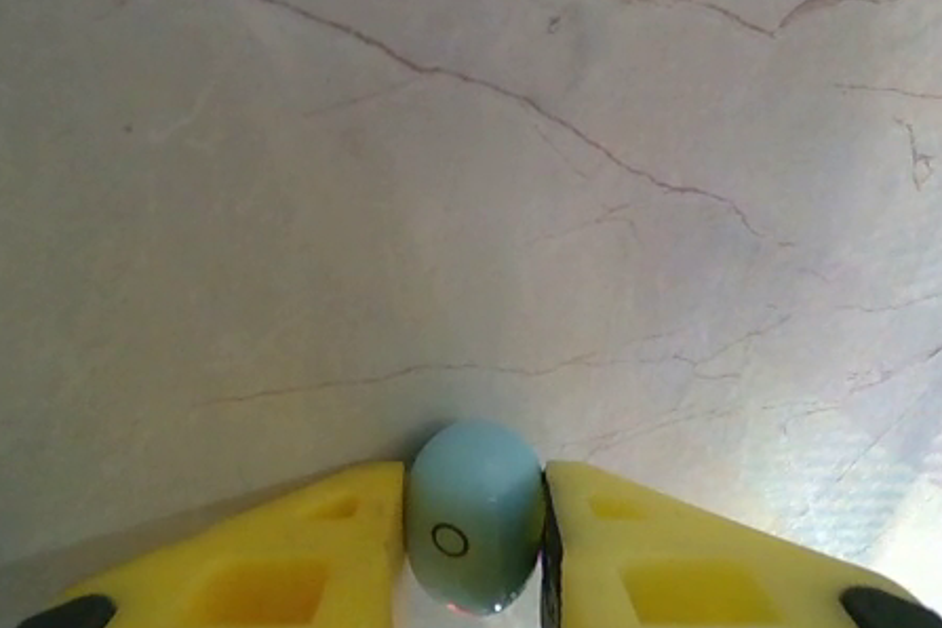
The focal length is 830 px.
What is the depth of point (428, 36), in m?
0.070
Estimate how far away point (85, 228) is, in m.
0.060
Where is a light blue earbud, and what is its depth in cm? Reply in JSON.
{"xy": [475, 515], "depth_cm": 8.3}
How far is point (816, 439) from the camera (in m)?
0.161
